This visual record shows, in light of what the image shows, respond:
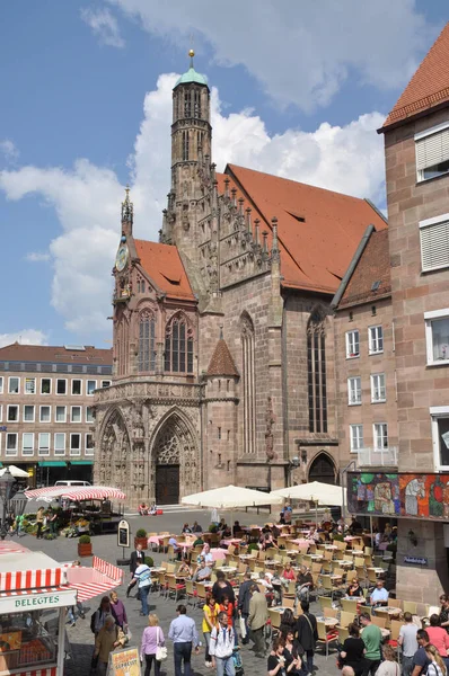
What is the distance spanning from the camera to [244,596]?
13047mm

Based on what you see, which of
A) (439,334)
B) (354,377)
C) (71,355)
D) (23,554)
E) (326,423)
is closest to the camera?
(23,554)

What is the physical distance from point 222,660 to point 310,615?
173 centimetres

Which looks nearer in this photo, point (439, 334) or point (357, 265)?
point (439, 334)

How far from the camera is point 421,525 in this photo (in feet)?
47.8

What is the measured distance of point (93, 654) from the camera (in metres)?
11.2

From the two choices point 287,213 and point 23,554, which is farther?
point 287,213

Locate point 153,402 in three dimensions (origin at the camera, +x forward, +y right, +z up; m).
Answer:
(38.16, -4.02, -3.70)

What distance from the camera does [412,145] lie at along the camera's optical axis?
15.9 metres

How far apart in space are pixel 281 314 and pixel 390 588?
64.9 ft

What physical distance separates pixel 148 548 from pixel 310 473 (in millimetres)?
12957

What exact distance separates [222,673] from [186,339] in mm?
31534

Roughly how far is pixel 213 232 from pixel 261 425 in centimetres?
1247

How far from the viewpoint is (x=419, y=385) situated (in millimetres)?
14883

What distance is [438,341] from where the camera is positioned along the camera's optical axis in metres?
14.8

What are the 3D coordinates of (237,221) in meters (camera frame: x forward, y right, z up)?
(38.69, 0.75, 6.75)

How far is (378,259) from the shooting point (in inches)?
1209

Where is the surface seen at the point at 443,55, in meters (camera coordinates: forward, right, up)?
(16.28, 5.34, 6.88)

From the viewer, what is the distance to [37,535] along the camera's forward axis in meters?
27.9

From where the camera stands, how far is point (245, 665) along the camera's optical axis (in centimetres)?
1148

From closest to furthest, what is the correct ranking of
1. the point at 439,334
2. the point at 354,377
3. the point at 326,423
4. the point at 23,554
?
the point at 23,554
the point at 439,334
the point at 354,377
the point at 326,423

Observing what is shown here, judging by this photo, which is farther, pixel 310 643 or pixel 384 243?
pixel 384 243

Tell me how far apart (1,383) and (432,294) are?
1944 inches
